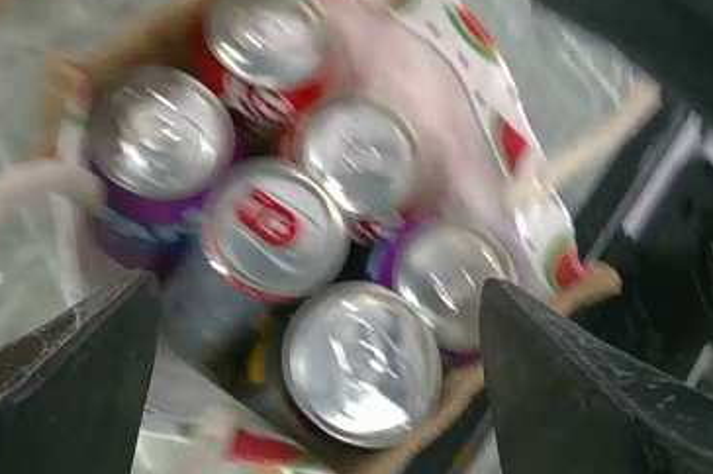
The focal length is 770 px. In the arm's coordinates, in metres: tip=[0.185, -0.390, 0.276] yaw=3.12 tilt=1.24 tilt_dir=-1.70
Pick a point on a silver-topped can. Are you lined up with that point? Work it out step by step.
Silver-topped can: pixel (347, 373)
Going straight down, the gripper lands at: (190, 405)
Offset right in the picture ≈ 0.037 m
Offset up in the picture ≈ 0.000 m
Picture right, in the arm's axes = (cos(yaw), sin(yaw)) = (cos(3.12), sin(3.12)) = (-1.000, 0.022)
Picture up, in the arm's axes = (-sin(yaw), cos(yaw)) = (-0.022, -1.000)
Move = offset right · picture right + offset up · picture up = 0.037 · (-1.000, 0.022) + 0.000 · (-0.022, -1.000) = (-0.037, 0.001) m
Target = tip + move = (0.185, -0.390) + (-0.037, 0.001) = (0.148, -0.389) m
Length of the move = √((-0.037)² + 0.001²) = 0.037 m
Lined up (within 0.02 m)? 0.037 ≥ 0.02, so no
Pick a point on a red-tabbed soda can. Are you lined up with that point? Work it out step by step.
Red-tabbed soda can: pixel (269, 59)
Going straight down, the gripper lands at: (190, 405)
Offset right in the picture ≈ 0.012 m
Offset up in the picture ≈ 0.130 m
Picture right, in the arm's axes = (cos(yaw), sin(yaw)) = (cos(3.12), sin(3.12)) = (-1.000, 0.022)
Picture up, in the arm's axes = (-sin(yaw), cos(yaw)) = (-0.022, -1.000)
Move = offset right · picture right + offset up · picture up = 0.012 · (-1.000, 0.022) + 0.130 · (-0.022, -1.000) = (-0.015, -0.130) m
Target = tip + move = (0.185, -0.390) + (-0.015, -0.130) = (0.170, -0.520) m
Length of the move = √((-0.015)² + (-0.130)²) = 0.131 m
Lined up (within 0.02 m)? 0.131 ≥ 0.02, so no
